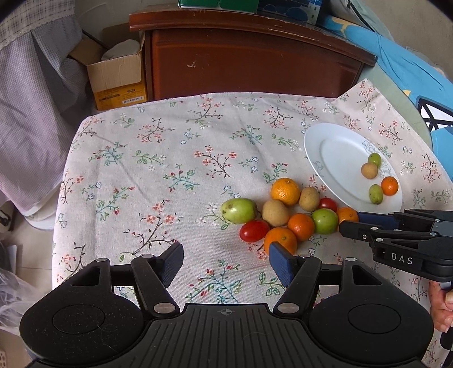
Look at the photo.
Operator: The cardboard box @ [118, 81] — depth?
Robot: It's roughly 37.3 cm from the lens.
Operator: Work out how far the plate is from the camera's viewpoint.
Robot: 31.7 cm or so.
Operator: Let's figure out how wide the tomato @ [254, 230] is.
Robot: It measures about 2.1 cm.
